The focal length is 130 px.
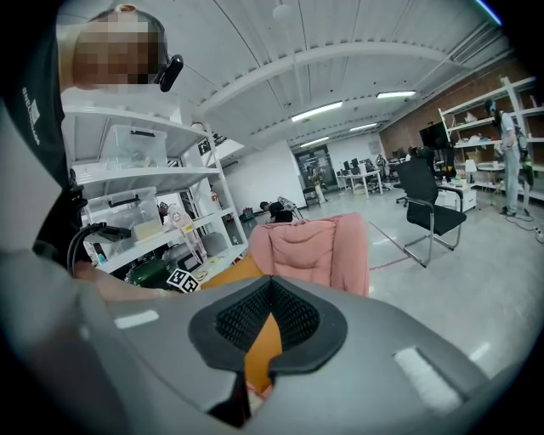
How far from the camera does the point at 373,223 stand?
1.943m

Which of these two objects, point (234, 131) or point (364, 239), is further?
point (234, 131)

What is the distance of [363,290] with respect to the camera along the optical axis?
0.320 m

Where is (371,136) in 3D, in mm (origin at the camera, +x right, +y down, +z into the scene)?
(4375, -3319, 4364)

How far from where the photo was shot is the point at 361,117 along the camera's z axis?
364.2 cm

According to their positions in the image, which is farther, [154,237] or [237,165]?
[237,165]

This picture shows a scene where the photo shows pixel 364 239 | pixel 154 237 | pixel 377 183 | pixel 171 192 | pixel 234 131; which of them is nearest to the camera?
pixel 364 239

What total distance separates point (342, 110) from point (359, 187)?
2659 mm

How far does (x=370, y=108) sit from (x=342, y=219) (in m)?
5.059

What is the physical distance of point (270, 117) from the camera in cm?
283.9

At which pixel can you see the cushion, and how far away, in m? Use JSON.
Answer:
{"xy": [308, 252], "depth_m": 0.604}

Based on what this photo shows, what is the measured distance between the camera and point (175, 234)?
27.12 inches

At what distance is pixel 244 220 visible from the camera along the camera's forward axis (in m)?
4.756

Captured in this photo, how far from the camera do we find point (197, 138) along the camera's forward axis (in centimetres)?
112.3

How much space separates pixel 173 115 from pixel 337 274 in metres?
2.455

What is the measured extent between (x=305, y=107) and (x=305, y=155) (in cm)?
240.7

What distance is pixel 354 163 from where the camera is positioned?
3620 millimetres

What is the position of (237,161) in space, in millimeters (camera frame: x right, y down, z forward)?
(-1385, -2000, 4807)
